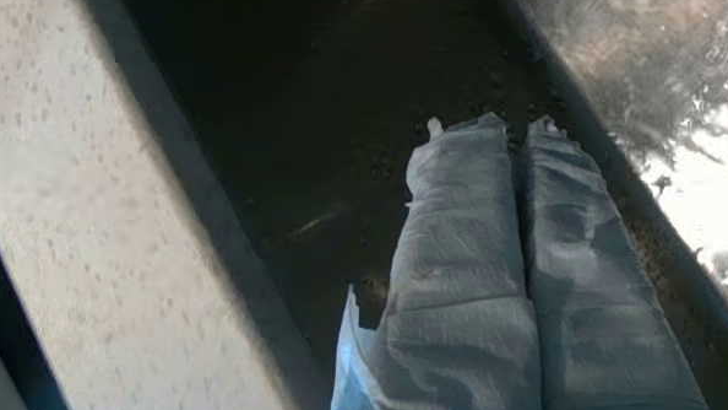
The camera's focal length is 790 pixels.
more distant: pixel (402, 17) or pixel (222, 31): Pixel (402, 17).
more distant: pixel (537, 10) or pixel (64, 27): Pixel (537, 10).
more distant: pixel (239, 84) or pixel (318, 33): Pixel (318, 33).
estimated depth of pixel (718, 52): 0.334m.
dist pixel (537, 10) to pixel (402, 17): 0.084m.
